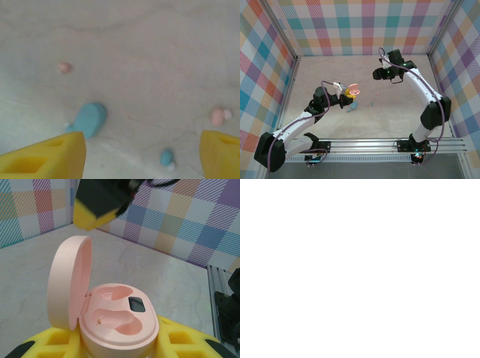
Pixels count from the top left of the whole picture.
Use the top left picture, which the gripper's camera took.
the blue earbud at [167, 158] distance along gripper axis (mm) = 132
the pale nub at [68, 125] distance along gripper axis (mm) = 215
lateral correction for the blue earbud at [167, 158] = right
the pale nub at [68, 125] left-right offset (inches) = left: 4.9
